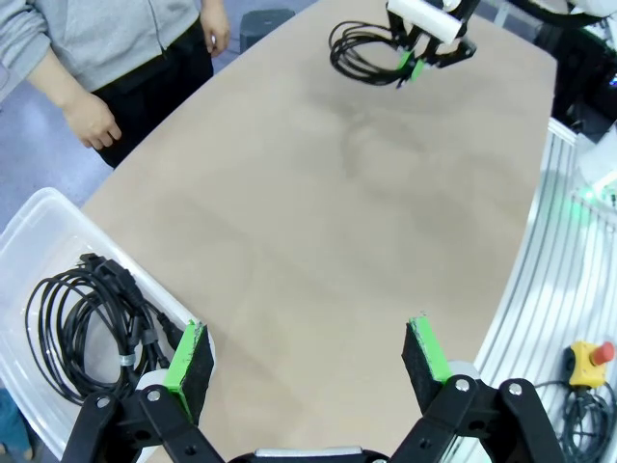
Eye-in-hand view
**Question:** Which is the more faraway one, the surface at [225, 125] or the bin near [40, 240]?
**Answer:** the surface at [225, 125]

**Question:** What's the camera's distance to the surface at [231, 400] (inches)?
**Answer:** 14.4 inches

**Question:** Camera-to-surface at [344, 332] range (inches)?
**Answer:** 15.8 inches

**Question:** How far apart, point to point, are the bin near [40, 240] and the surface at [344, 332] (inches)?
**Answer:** 16.9 inches

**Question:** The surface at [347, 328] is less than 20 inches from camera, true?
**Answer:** yes

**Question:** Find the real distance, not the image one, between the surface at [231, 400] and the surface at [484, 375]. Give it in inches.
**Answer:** 16.3 inches

